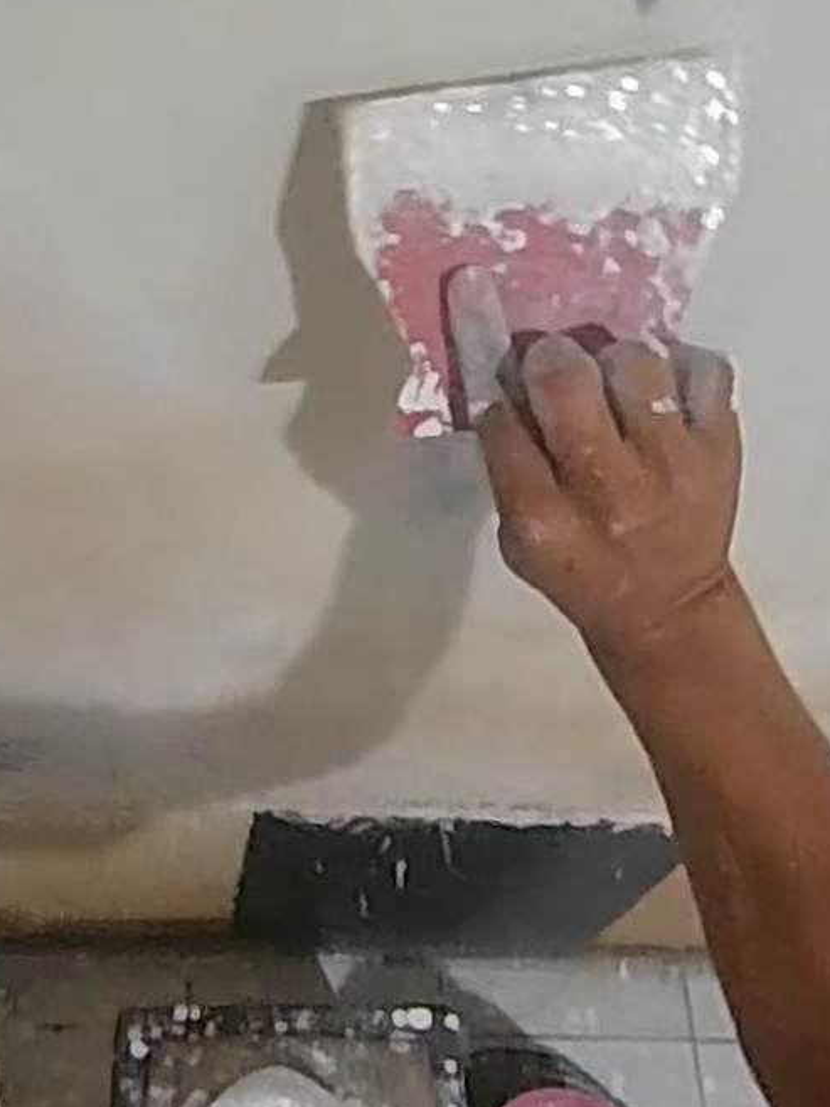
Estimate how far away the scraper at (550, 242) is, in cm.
40.7
